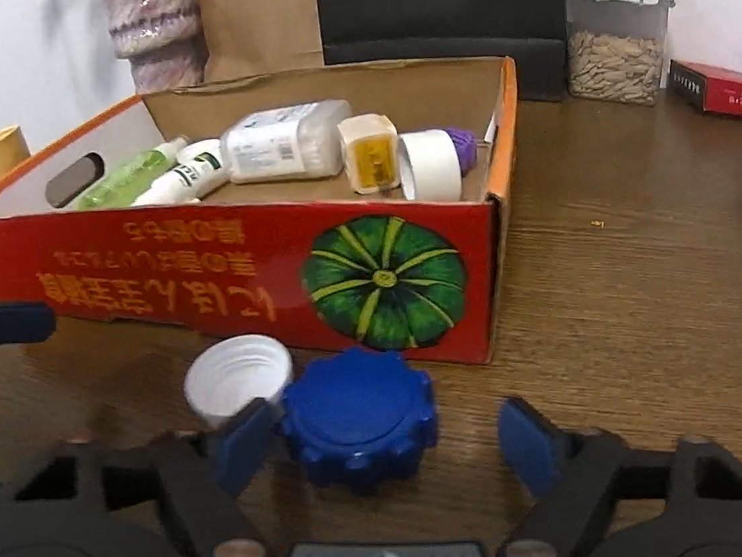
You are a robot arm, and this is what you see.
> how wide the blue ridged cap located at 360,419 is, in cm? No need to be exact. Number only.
5
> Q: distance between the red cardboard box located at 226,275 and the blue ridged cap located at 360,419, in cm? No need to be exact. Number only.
8
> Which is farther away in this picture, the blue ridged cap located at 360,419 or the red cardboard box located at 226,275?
red cardboard box
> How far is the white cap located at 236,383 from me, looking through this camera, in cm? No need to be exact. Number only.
18
